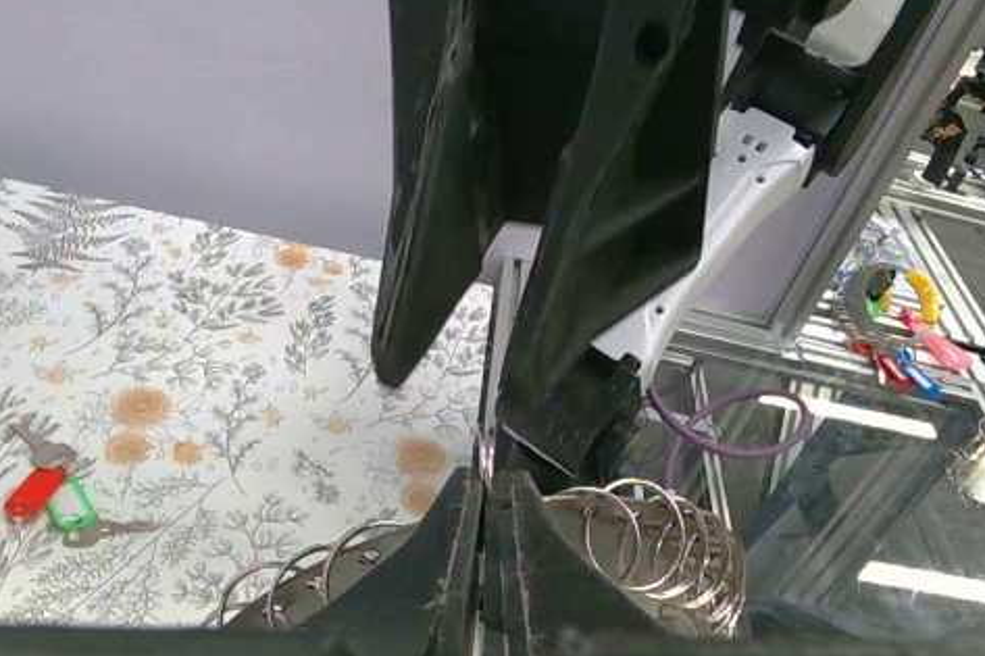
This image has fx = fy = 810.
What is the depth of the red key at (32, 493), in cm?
49.1
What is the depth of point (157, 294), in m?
0.668
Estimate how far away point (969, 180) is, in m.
1.233
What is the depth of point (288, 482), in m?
0.558
